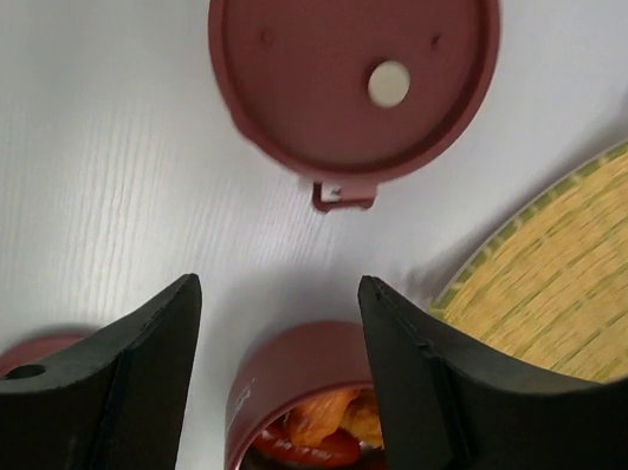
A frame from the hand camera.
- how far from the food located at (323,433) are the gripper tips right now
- 20.6 cm.
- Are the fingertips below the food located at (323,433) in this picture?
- No.
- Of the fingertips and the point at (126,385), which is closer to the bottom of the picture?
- The point at (126,385).
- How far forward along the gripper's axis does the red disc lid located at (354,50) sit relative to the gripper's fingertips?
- 13.7 cm.
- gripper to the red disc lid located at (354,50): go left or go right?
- Right.
